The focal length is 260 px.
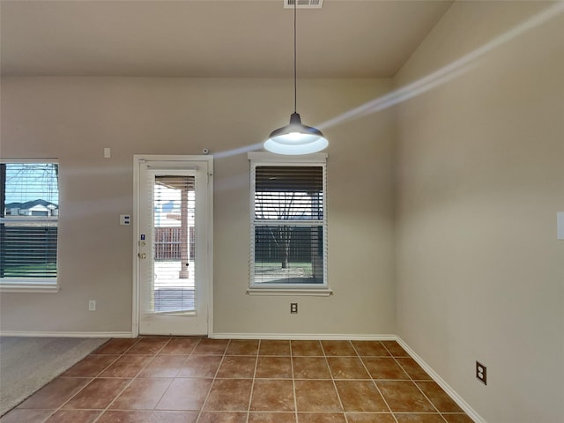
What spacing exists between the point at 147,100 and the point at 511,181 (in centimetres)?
349

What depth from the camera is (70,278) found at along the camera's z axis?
9.86ft

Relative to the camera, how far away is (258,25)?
2201mm

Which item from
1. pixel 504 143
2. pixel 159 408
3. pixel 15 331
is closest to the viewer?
pixel 504 143

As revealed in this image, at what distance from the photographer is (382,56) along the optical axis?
8.64 ft

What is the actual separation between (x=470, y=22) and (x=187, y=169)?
2.83 meters

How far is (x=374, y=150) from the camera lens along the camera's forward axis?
301 centimetres

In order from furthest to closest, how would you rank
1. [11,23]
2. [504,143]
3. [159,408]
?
1. [11,23]
2. [159,408]
3. [504,143]

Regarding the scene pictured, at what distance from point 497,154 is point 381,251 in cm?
163

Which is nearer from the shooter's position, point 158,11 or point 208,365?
point 158,11

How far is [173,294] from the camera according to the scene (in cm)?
298

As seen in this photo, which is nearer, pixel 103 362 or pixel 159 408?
pixel 159 408

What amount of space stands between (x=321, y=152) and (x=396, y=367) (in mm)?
2300

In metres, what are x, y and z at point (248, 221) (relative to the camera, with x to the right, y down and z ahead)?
(-0.40, 0.12, 3.00)

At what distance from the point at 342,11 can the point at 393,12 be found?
42cm

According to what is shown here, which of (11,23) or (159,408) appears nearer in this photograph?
(159,408)

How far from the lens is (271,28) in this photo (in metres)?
2.23

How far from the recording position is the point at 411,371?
2.34 metres

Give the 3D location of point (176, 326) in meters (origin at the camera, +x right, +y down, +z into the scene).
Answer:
(-1.22, 1.33, 2.98)

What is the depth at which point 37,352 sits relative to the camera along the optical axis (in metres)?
2.63

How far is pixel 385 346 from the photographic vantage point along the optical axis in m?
2.80

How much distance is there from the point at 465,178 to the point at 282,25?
6.31ft

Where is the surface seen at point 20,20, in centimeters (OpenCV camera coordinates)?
(-221, -161, 218)
